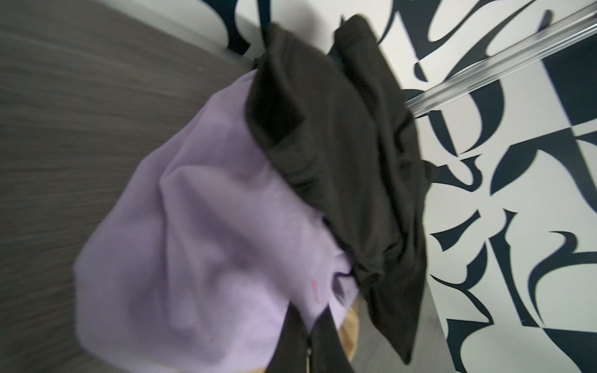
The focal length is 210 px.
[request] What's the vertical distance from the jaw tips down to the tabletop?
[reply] Approx. 0.068 metres.
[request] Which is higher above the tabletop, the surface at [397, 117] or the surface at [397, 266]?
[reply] The surface at [397, 117].
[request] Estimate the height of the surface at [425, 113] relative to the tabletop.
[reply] Approx. 0.093 metres.
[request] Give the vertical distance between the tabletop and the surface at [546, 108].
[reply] Approx. 0.274 metres.
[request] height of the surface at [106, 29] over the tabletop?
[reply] Approx. 0.000 metres.
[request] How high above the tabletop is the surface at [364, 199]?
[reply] Approx. 0.085 metres.
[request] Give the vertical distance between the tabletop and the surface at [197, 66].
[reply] Approx. 0.000 metres.
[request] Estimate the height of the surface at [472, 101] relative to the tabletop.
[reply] Approx. 0.180 metres.
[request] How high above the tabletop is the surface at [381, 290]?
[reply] Approx. 0.044 metres.
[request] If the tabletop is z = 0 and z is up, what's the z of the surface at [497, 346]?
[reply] Approx. 0.077 metres.
